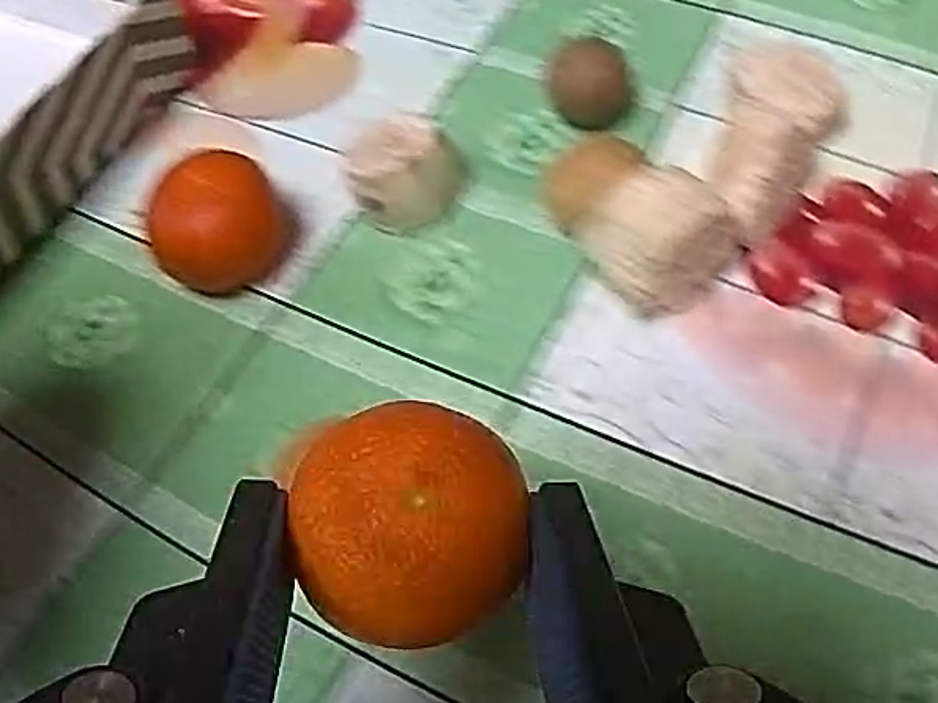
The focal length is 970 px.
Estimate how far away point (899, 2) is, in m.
0.26
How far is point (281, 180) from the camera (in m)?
0.24
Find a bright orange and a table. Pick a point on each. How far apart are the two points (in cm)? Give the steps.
Bright orange: at (409, 522), depth ≈ 10.6 cm
Table: at (926, 517), depth ≈ 16.2 cm
Difference in the image plane ≈ 10.2 cm
Depth difference = 16.2 - 10.6 = 5.6 cm
Straight-line distance = √(difference in the image plane² + depth difference²) = √(10.2² + 5.6²) = 11.6 cm
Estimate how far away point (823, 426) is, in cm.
17.9
